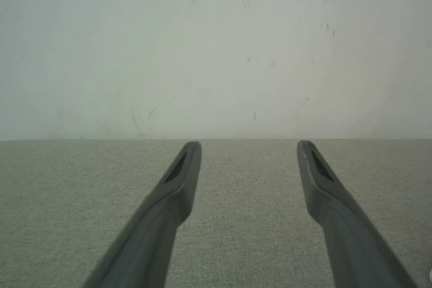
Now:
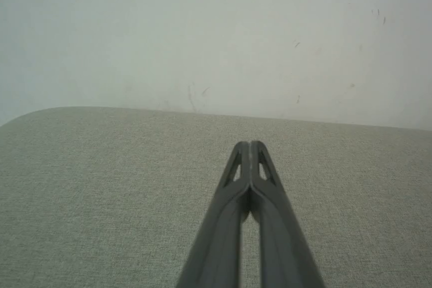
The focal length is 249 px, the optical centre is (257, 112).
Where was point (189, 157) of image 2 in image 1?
[128, 197]
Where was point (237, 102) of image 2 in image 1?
[189, 122]
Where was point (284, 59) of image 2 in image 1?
[237, 74]
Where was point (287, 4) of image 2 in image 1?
[237, 18]
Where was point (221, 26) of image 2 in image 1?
[166, 41]
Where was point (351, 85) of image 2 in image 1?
[306, 97]
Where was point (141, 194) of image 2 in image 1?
[63, 255]
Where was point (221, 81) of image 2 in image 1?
[170, 101]
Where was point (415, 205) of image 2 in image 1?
[380, 226]
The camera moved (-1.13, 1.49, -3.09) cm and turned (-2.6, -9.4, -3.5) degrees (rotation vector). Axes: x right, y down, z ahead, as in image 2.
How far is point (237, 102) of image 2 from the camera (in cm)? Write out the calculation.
In image 1: (189, 122)
Lens distortion: small
With the camera's turn undone = (189, 122) rotated by (2.6, 9.4, 3.5) degrees = (231, 108)
Shift in x = 231 - 237 = -6 px, too small to triangulate
Depth by eye ≈ 61.0 cm
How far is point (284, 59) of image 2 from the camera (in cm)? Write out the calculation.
In image 1: (237, 74)
Lens distortion: small
With the camera's turn undone = (237, 74) rotated by (2.6, 9.4, 3.5) degrees = (281, 62)
Shift in x = 281 - 284 = -3 px, too small to triangulate
Depth by eye ≈ 56.4 cm
